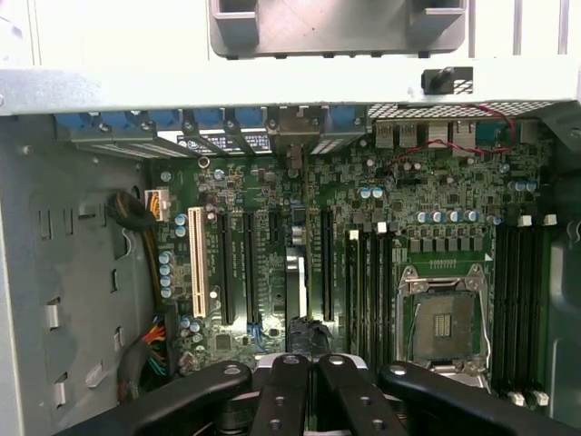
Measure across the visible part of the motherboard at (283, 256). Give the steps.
Actual size ≈ 28.4 cm
Endpoints: (159, 254), (511, 262)
Apparent size = √((511 - 159)² + (262 - 254)²) = 352 px
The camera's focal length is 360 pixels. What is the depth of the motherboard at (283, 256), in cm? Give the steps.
Distance = focal length × actual size / apparent size = 360 × 28.4 / 352 = 29.0 cm
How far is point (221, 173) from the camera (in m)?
0.280
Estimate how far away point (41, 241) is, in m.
0.161
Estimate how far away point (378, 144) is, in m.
0.267
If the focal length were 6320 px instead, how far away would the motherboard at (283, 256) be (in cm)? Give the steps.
Distance = focal length × actual size / apparent size = 6320 × 28.4 / 352 = 509.9 cm
